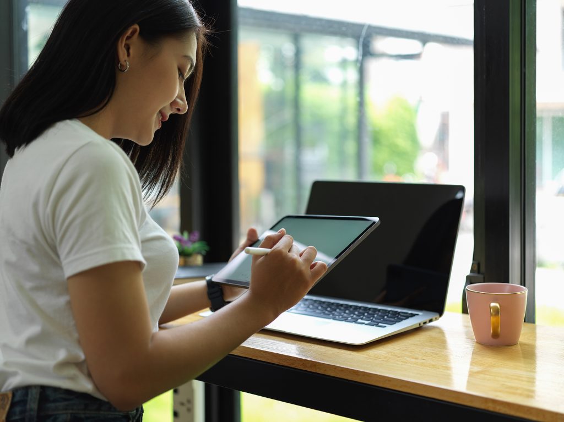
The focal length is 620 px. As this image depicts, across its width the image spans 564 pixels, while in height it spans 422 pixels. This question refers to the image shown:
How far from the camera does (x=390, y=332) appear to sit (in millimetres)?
1072

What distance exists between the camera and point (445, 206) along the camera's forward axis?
1.28 meters

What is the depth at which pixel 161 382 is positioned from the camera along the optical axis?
73cm

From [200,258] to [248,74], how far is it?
0.74 meters

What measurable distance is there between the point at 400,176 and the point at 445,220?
0.79m

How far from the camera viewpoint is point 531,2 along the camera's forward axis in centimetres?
129

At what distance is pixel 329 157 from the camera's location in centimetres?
262

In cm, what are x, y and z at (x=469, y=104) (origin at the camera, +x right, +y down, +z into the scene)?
(43, -25, 142)

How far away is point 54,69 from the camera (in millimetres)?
839

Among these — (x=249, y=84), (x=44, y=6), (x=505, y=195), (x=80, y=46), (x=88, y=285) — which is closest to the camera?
(x=88, y=285)

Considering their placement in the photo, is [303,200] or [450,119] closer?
[450,119]

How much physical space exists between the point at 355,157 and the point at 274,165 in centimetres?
33

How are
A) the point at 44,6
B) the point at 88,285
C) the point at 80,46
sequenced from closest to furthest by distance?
the point at 88,285 → the point at 80,46 → the point at 44,6

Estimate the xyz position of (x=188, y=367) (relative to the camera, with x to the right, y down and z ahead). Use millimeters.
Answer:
(-114, 192, 755)

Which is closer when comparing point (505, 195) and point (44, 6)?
point (505, 195)

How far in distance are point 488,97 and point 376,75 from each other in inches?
18.3

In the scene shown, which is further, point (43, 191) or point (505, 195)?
point (505, 195)

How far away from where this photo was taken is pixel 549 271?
132 centimetres

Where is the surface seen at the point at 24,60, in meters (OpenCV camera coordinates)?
(-0.71, -0.42, 1.71)

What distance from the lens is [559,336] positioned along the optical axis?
109cm

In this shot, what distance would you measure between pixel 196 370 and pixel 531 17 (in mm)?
1022

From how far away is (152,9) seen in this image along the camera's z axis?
2.74 ft

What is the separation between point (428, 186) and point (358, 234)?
0.92ft
